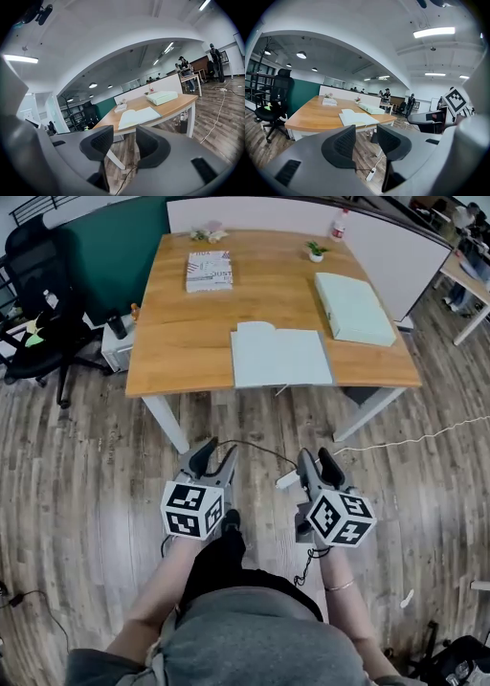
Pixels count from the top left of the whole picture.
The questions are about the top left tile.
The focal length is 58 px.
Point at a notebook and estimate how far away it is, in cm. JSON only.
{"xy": [138, 115], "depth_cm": 43.0}
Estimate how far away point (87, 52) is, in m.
1.41
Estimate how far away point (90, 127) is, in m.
1.25
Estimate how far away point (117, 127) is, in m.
0.40
